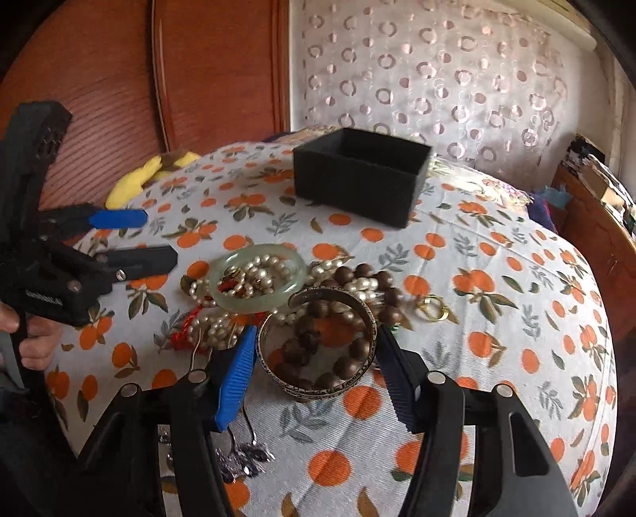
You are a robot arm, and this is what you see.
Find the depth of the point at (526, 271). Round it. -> 18 centimetres
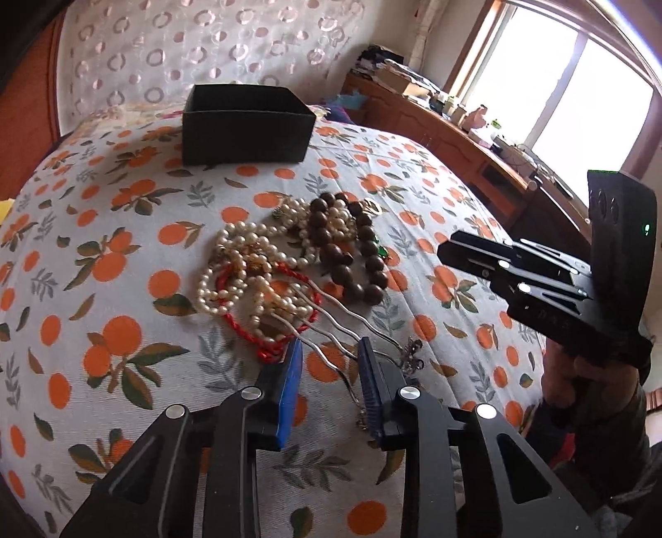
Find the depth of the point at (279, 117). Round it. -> 19 centimetres
